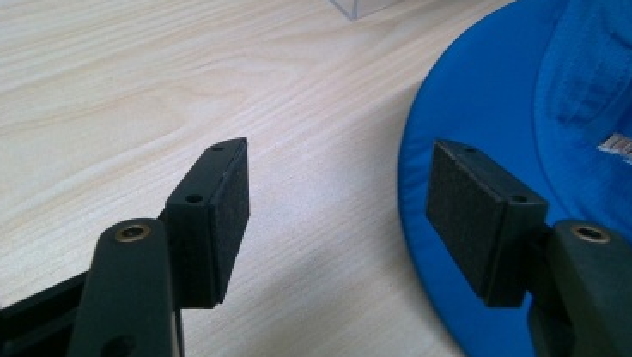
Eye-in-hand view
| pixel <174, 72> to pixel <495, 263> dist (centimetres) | 16 |
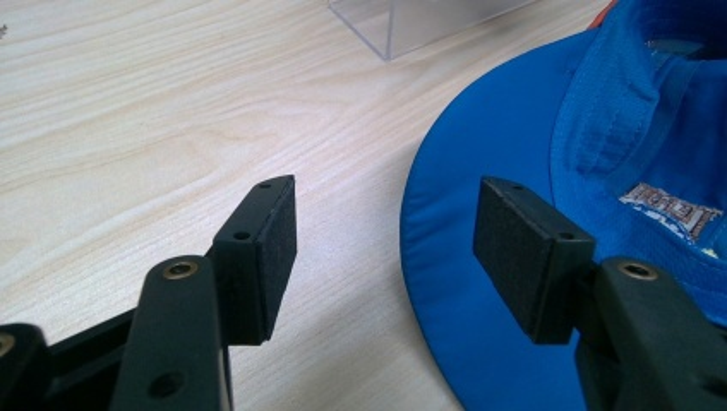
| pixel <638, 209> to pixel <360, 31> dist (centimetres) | 17 |
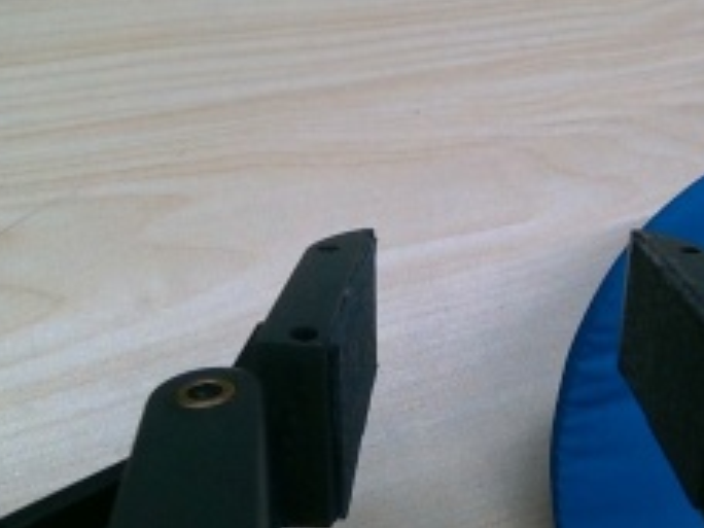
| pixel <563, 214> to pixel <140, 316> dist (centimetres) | 11 |
